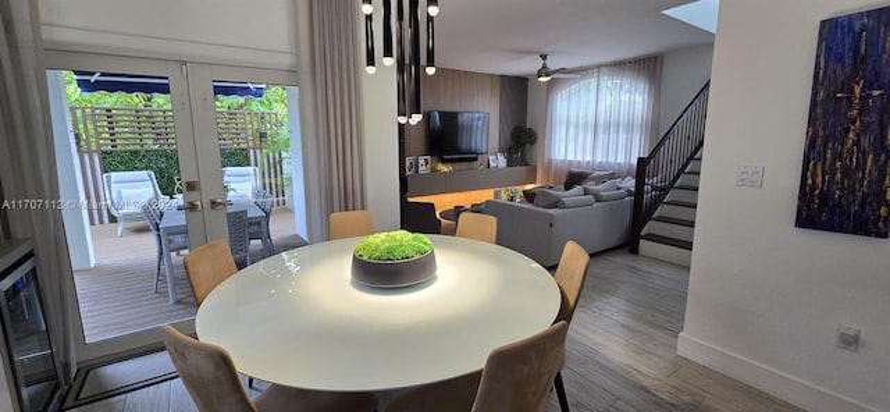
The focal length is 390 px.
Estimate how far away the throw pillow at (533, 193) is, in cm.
493.6
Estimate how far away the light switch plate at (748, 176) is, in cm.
214.1
